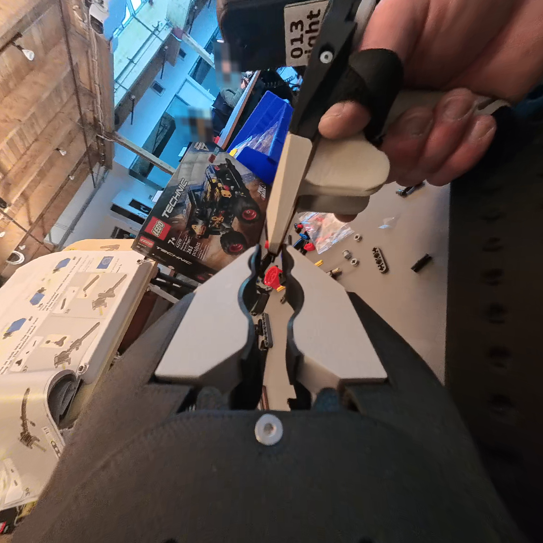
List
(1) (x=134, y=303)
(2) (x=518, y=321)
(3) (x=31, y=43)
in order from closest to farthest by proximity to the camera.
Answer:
(2) (x=518, y=321), (1) (x=134, y=303), (3) (x=31, y=43)

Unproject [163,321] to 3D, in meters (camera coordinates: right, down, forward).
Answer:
(-0.038, 0.018, 0.081)

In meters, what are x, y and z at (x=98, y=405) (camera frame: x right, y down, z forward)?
(-0.043, 0.034, 0.057)

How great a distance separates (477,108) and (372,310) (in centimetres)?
14.2

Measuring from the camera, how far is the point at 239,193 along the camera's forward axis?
474 mm

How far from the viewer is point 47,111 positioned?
4.154m

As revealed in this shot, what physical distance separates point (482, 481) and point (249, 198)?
0.491m

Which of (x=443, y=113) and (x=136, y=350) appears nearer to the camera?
(x=136, y=350)

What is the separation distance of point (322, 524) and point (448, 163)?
0.585 ft

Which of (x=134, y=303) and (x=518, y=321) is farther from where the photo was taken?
(x=134, y=303)

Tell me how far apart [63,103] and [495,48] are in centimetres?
676.1

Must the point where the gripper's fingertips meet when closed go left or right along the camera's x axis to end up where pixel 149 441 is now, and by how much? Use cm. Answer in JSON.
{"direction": "left", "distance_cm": 2.5}

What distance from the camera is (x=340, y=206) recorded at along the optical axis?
0.158 meters

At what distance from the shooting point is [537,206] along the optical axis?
12.3cm

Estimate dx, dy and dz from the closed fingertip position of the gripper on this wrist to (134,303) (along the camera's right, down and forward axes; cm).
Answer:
(-24.4, 7.3, 25.4)

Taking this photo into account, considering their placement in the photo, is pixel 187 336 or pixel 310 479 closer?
pixel 310 479

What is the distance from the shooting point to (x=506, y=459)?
9.6 centimetres

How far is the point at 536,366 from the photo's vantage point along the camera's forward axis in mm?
100

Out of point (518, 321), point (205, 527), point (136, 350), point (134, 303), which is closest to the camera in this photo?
point (205, 527)

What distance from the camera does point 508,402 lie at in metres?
0.102

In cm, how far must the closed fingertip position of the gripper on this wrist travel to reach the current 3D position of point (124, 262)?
41.7

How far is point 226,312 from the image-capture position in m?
0.085

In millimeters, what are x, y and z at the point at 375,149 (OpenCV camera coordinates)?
(57, -67, 125)

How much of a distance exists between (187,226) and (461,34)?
362 millimetres

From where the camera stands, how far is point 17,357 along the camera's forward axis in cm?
35.7

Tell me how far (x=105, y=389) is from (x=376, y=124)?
16.3 centimetres

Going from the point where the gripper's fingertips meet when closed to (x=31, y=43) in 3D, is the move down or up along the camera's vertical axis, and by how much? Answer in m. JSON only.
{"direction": "up", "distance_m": 3.248}
